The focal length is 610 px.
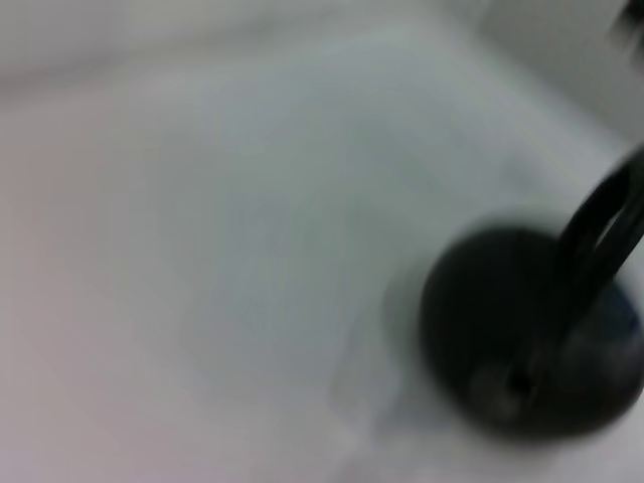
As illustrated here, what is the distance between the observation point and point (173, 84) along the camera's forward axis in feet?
1.506

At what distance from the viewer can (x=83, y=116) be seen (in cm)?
40.3

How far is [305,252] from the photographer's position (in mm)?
380

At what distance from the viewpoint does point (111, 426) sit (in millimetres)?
260

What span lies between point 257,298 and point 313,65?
11.23 inches

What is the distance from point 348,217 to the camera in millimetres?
421

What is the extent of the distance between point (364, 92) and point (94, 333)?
0.347 meters

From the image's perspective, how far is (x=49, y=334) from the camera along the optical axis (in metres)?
0.284

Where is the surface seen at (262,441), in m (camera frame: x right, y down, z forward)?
(-0.024, 0.089, 0.277)

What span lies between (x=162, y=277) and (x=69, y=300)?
4.7cm

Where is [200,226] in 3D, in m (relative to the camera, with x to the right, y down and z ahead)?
(-0.068, -0.010, 0.363)

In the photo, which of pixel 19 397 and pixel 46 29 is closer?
pixel 19 397

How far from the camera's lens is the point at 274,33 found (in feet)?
1.731

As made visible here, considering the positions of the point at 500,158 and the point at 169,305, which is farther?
the point at 500,158

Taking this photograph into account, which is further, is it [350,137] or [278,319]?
[350,137]

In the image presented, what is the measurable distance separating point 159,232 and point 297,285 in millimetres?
84

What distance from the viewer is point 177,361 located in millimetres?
291
